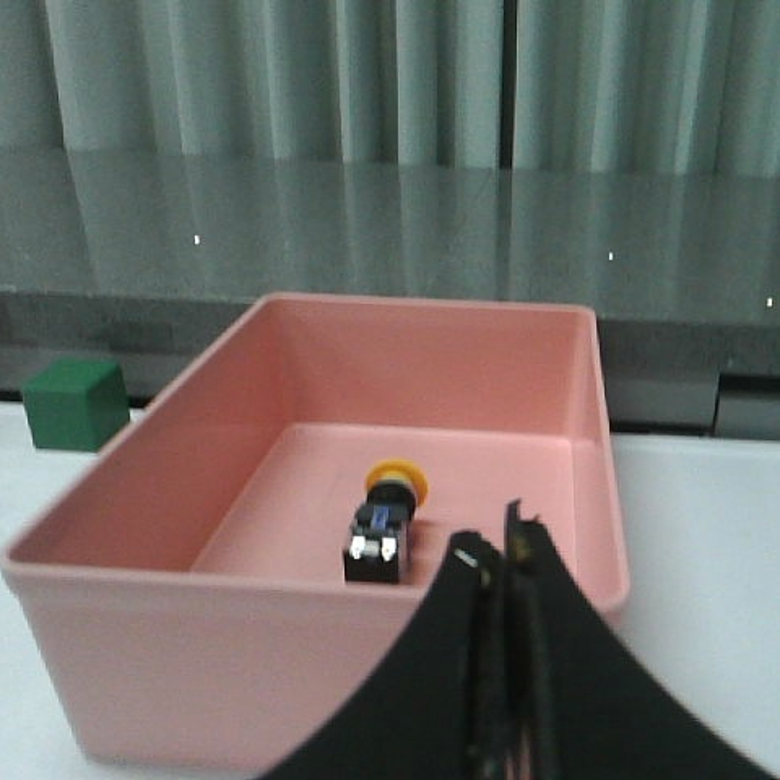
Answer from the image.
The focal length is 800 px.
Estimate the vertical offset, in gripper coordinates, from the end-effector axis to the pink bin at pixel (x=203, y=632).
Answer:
It's 5.1 inches down in the gripper's frame.
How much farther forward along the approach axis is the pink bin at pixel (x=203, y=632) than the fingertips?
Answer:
That'd be 6.0 inches.
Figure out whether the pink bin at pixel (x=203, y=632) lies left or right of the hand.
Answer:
Left!
